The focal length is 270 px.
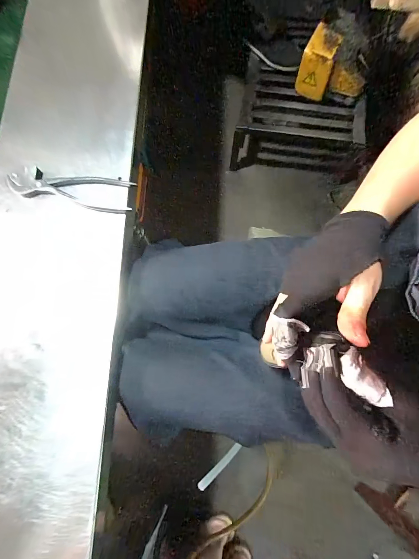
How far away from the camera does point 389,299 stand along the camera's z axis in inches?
10.86

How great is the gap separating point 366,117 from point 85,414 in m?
1.281

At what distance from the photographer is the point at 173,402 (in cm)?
38.9

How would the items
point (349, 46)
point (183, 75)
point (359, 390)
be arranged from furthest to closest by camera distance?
point (183, 75) > point (349, 46) > point (359, 390)

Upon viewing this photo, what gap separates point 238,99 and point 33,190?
0.907 meters

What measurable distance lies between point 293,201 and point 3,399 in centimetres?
123.1

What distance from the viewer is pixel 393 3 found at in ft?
1.903

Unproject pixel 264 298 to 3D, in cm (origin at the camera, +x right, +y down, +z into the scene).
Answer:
(8.7, 3.0, 42.9)

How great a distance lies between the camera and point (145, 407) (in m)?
0.382

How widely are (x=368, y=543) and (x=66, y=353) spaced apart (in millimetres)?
1216

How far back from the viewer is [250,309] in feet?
1.416

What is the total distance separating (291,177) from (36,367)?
3.896 ft

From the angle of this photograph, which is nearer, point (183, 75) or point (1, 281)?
point (1, 281)

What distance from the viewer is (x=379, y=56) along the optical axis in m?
0.948

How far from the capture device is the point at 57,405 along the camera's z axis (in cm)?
35.6

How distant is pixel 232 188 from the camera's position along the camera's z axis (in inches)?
49.32

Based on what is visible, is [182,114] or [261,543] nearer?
[261,543]

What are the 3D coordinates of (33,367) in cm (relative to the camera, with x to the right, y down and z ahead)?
(-23.6, 11.8, 36.3)

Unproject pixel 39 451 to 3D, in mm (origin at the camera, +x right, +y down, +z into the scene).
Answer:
(-214, 217, 340)

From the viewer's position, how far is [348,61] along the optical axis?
92.7 centimetres

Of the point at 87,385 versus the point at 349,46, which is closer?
the point at 87,385

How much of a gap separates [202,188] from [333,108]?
1.921ft

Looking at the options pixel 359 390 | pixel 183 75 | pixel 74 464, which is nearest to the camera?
pixel 359 390
